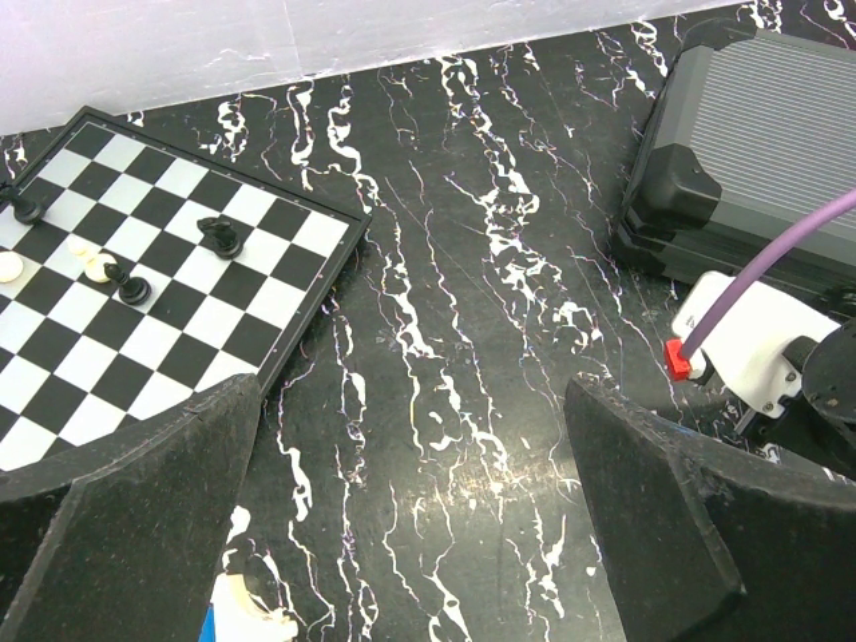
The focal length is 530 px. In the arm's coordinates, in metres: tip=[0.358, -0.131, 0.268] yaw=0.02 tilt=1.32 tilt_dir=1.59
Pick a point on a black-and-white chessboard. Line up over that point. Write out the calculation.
Black-and-white chessboard: at (94, 364)
Going straight down, the gripper lands at: (414, 502)
Gap right in the picture: about -0.246 m
Gap up in the picture: about 0.096 m
Picture right, in the arm's axes = (cos(yaw), sin(yaw)) = (cos(0.02), sin(0.02)) = (1.000, 0.020)
Picture up, in the arm's axes = (-sin(yaw), cos(yaw)) = (-0.020, 1.000)
Move = gap right * picture right + gap up * picture up = -0.246 * (1.000, 0.020) + 0.096 * (-0.020, 1.000) = (-0.248, 0.091) m
New position = tip + move = (0.358, -0.131) + (-0.248, 0.091) = (0.110, -0.040) m
Length of the move = sqrt((-0.248)^2 + 0.091^2) = 0.264 m
Already lined up (within 0.02 m)? 0.264 >= 0.02, so no
